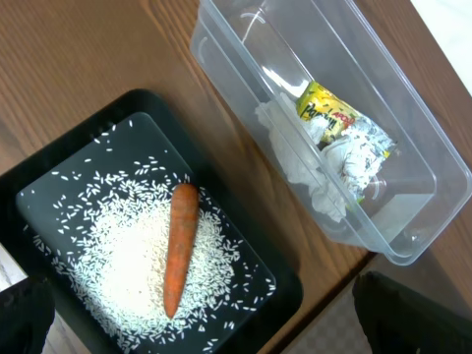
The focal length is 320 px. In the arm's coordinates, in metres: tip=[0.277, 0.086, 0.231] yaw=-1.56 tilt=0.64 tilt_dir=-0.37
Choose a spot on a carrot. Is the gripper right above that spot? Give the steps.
Carrot: pixel (183, 224)
Going straight down, the gripper lands at: (138, 240)
Error right in the image ≈ 0.041 m
Error up in the image ≈ 0.017 m
Image right, in the arm's axes = (cos(yaw), sin(yaw)) = (cos(-1.56), sin(-1.56)) = (0.011, -1.000)
Image up, in the arm's axes = (-sin(yaw), cos(yaw)) = (1.000, 0.011)
Move = error right · image right + error up · image up = 0.041 · (0.011, -1.000) + 0.017 · (1.000, 0.011) = (0.017, -0.041) m
New position = tip + move = (0.277, 0.086) + (0.017, -0.041) = (0.294, 0.045) m
Distance to move = √(0.017² + (-0.041)²) = 0.044 m
Lined up (within 0.02 m)? 0.044 ≥ 0.02, so no
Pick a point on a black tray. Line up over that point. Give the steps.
Black tray: pixel (139, 106)
Going straight down, the gripper lands at: (138, 240)
Error right in the image ≈ -0.005 m
Error up in the image ≈ 0.138 m
Image right, in the arm's axes = (cos(yaw), sin(yaw)) = (cos(-1.56), sin(-1.56)) = (0.011, -1.000)
Image up, in the arm's axes = (-sin(yaw), cos(yaw)) = (1.000, 0.011)
Move = error right · image right + error up · image up = -0.005 · (0.011, -1.000) + 0.138 · (1.000, 0.011) = (0.138, 0.007) m
New position = tip + move = (0.277, 0.086) + (0.138, 0.007) = (0.415, 0.093) m
Distance to move = √(0.138² + 0.007²) = 0.138 m
Already lined up (within 0.02 m)? 0.138 ≥ 0.02, so no
